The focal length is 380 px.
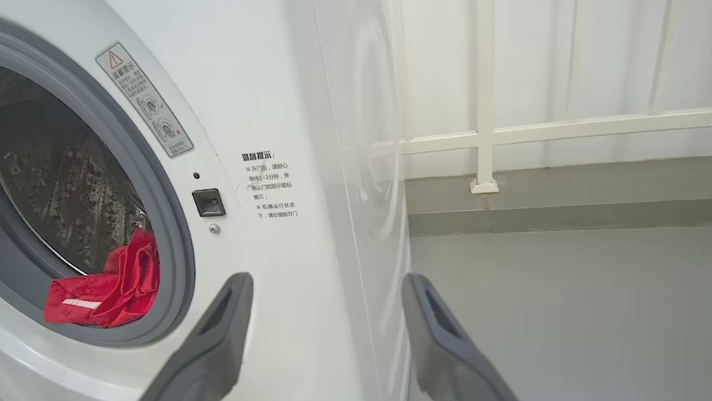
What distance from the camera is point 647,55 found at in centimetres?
83.4

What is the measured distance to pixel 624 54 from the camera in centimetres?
83.6

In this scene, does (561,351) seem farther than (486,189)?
No

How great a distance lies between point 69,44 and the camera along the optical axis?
0.737 feet

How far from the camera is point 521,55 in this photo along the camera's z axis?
85.3cm

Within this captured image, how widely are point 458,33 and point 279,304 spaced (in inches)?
29.04

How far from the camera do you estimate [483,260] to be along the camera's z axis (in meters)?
0.87

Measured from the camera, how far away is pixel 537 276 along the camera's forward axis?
79.9 centimetres

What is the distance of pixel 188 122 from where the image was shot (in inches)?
9.18

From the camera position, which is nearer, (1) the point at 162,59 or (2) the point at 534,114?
(1) the point at 162,59

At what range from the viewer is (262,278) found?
25.6 centimetres

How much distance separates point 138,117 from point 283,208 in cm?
11.8

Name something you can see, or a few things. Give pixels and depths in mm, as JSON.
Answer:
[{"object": "white railing", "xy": [592, 127], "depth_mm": 893}]

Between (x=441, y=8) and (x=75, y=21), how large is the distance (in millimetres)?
725

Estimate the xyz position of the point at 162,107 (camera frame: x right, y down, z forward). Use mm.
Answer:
(-124, -59, 232)

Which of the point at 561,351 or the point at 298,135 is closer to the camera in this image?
the point at 298,135

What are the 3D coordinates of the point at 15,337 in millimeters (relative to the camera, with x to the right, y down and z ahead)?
(-408, 164, 394)

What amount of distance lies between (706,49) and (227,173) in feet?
3.36
